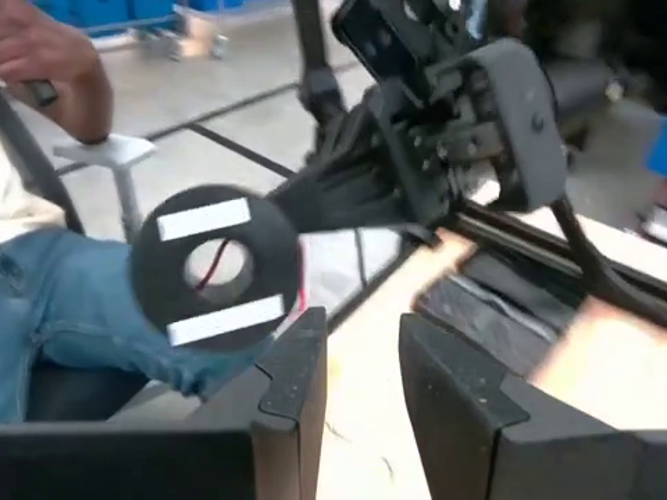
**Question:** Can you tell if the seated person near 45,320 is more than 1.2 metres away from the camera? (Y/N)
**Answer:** N

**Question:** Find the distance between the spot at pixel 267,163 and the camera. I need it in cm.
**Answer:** It's roughly 226.0 centimetres from the lens.

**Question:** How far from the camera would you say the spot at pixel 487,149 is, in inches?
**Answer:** Estimated at 6.0 inches.

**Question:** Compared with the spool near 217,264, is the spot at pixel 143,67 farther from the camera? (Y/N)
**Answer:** Y

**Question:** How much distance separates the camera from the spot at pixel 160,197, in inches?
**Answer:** 78.1 inches, roughly.

